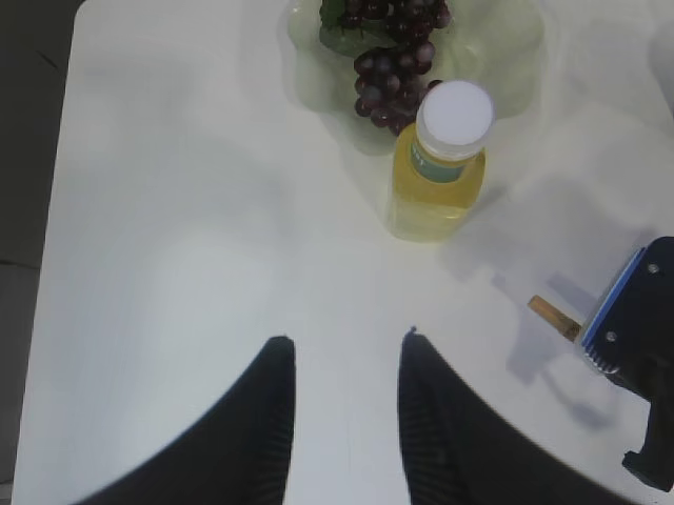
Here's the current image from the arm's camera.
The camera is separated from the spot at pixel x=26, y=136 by 95.5 cm.
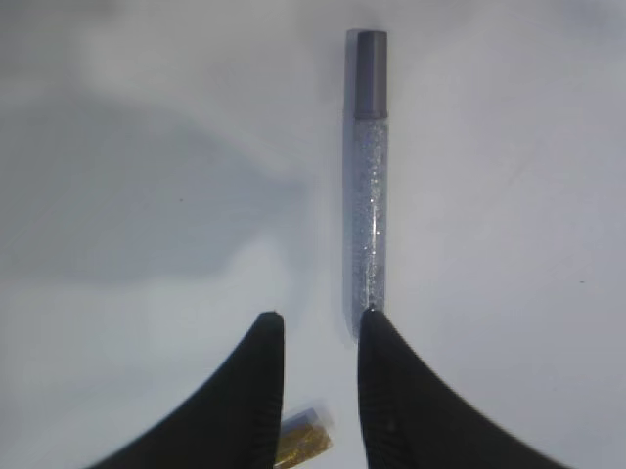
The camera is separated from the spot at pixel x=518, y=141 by 20.1 cm.
